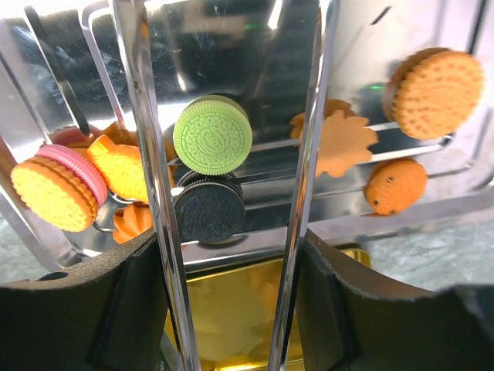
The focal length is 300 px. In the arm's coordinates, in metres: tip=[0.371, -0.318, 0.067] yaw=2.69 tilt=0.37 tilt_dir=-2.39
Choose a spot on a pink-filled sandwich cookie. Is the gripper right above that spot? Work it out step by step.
Pink-filled sandwich cookie: pixel (58, 189)
Where the gripper would land: (227, 180)
Offset right in the picture ≈ -0.089 m
Offset up in the picture ≈ 0.011 m, ignoring height (the point only appears below the landing spot because of the viewpoint)
Picture right, in the arm's axes = (cos(yaw), sin(yaw)) = (cos(2.69), sin(2.69)) = (-0.900, 0.436)
Picture up, in the arm's axes = (-sin(yaw), cos(yaw)) = (-0.436, -0.900)
Move = offset right × picture right + offset up × picture up = -0.089 × (-0.900, 0.436) + 0.011 × (-0.436, -0.900) = (0.075, -0.049) m
New position = tip + move = (0.371, -0.318) + (0.075, -0.049) = (0.446, -0.367) m
Distance to move = √(0.075² + (-0.049)²) = 0.090 m
Lined up (within 0.02 m)? 0.090 ≥ 0.02, so no
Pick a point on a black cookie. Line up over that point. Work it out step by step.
Black cookie: pixel (209, 209)
Where the gripper would land: (227, 180)
Offset right in the picture ≈ -0.012 m
Offset up in the picture ≈ -0.018 m
Picture right, in the arm's axes = (cos(yaw), sin(yaw)) = (cos(2.69), sin(2.69)) = (-0.900, 0.436)
Picture up, in the arm's axes = (-sin(yaw), cos(yaw)) = (-0.436, -0.900)
Move = offset right × picture right + offset up × picture up = -0.012 × (-0.900, 0.436) + (-0.018) × (-0.436, -0.900) = (0.019, 0.011) m
New position = tip + move = (0.371, -0.318) + (0.019, 0.011) = (0.390, -0.307) m
Distance to move = √(0.019² + 0.011²) = 0.022 m
Lined up before the move (within 0.02 m)? 0.022 ≥ 0.02, so no
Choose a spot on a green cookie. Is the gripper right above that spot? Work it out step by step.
Green cookie: pixel (212, 135)
Where the gripper would land: (227, 180)
Offset right in the picture ≈ -0.008 m
Offset up in the picture ≈ 0.031 m
Picture right, in the arm's axes = (cos(yaw), sin(yaw)) = (cos(2.69), sin(2.69)) = (-0.900, 0.436)
Picture up, in the arm's axes = (-sin(yaw), cos(yaw)) = (-0.436, -0.900)
Move = offset right × picture right + offset up × picture up = -0.008 × (-0.900, 0.436) + 0.031 × (-0.436, -0.900) = (-0.006, -0.031) m
New position = tip + move = (0.371, -0.318) + (-0.006, -0.031) = (0.365, -0.349) m
Distance to move = √((-0.006)² + (-0.031)²) = 0.032 m
Lined up (within 0.02 m)? 0.032 ≥ 0.02, so no
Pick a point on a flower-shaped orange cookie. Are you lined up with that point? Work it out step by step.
Flower-shaped orange cookie: pixel (343, 142)
Where the gripper would land: (227, 180)
Offset right in the picture ≈ 0.067 m
Offset up in the picture ≈ 0.026 m
Picture right, in the arm's axes = (cos(yaw), sin(yaw)) = (cos(2.69), sin(2.69)) = (-0.900, 0.436)
Picture up, in the arm's axes = (-sin(yaw), cos(yaw)) = (-0.436, -0.900)
Move = offset right × picture right + offset up × picture up = 0.067 × (-0.900, 0.436) + 0.026 × (-0.436, -0.900) = (-0.072, 0.006) m
New position = tip + move = (0.371, -0.318) + (-0.072, 0.006) = (0.299, -0.312) m
Distance to move = √((-0.072)² + 0.006²) = 0.072 m
Lined up (within 0.02 m)? 0.072 ≥ 0.02, so no
